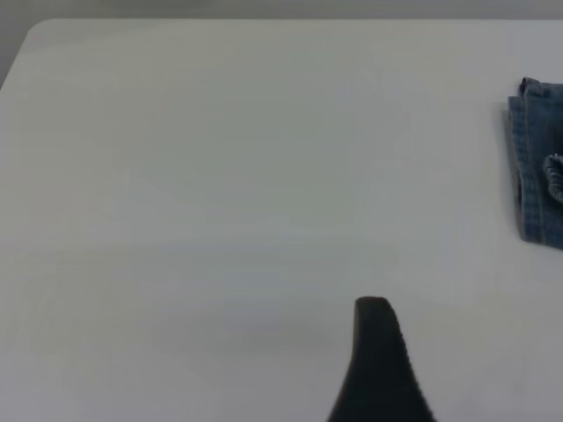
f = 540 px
**Question:** I'd like the distance from the camera to the pants at [538, 166].
**Answer:** 546 millimeters

**Question:** I'd like the distance from the camera to the point at [522, 63].
**Answer:** 658 millimeters

**Question:** I'd like the distance from the camera to the point at [193, 370].
**Answer:** 430 millimeters

**Question:** I'd like the distance from the camera to the point at [223, 155].
**Answer:** 573 millimeters

**Question:** I'd like the distance from the camera to the point at [274, 300].
**Answer:** 467 millimeters

**Question:** I'd like the distance from the camera to the point at [173, 101].
**Answer:** 625 millimeters

**Question:** Measure the pants at [538, 166] to the point at [223, 155], straight line.
**Answer:** 322 millimeters

**Question:** How far off is the point at [369, 43] from whoever took this picture?
**Answer:** 687 millimeters

